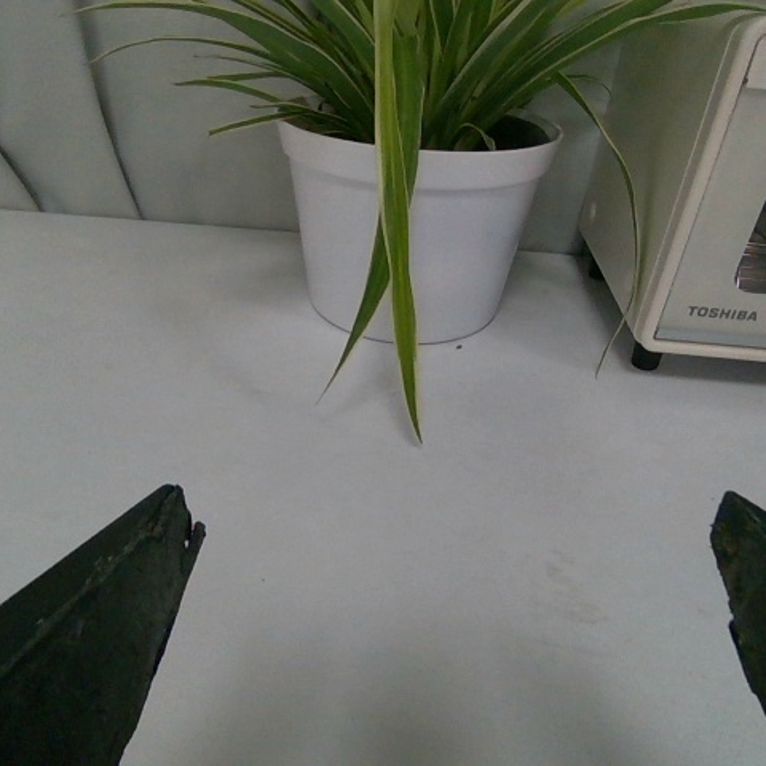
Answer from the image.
1. Given the gripper's current pointing direction, how far ahead of the fingertips is the potted plant at (410, 78)? Answer in a sentence.
Measured along the approach axis, the fingertips are short of the potted plant at (410, 78) by 0.26 meters.
